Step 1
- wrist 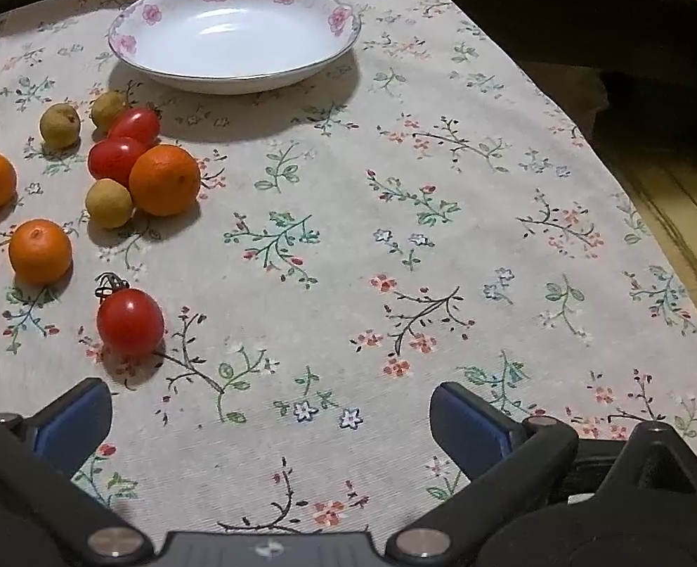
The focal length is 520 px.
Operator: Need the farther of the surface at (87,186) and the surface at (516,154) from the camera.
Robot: surface at (516,154)
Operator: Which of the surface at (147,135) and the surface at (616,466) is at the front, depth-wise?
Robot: surface at (616,466)
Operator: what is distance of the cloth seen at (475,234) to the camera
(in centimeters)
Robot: 27.7
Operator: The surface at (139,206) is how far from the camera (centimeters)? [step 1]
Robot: 24.8
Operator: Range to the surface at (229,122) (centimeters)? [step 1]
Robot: 31.4
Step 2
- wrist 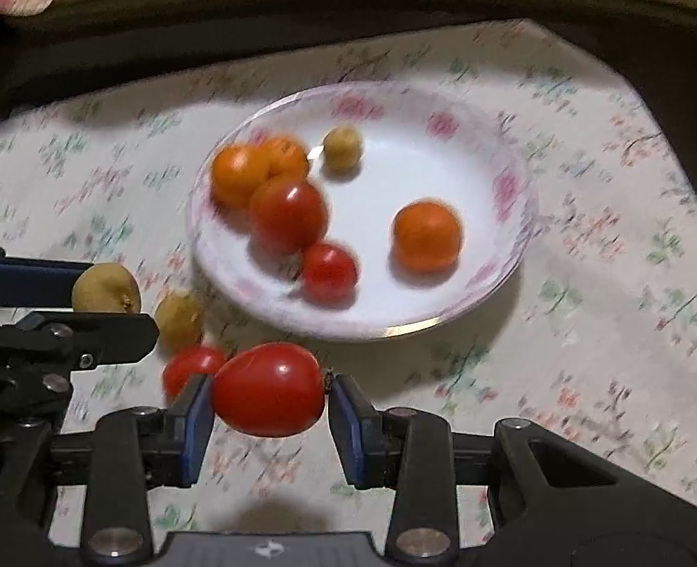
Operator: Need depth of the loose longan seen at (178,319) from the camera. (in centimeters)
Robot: 24.5
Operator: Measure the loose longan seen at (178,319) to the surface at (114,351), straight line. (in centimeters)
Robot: 9.0
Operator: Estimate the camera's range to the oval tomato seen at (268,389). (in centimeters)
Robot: 13.5
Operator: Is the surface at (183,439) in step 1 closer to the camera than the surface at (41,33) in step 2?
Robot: yes
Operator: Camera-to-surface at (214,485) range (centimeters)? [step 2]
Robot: 21.6
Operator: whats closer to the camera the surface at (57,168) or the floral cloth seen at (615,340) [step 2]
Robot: floral cloth seen at (615,340)
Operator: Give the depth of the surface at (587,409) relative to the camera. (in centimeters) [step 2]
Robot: 22.6
